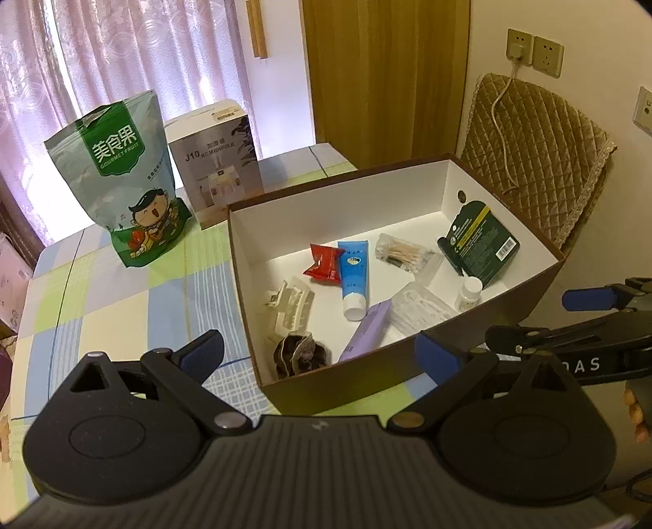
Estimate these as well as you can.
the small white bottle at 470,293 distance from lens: 12.9 in
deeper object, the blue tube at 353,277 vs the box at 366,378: the blue tube
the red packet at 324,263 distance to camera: 15.8 in
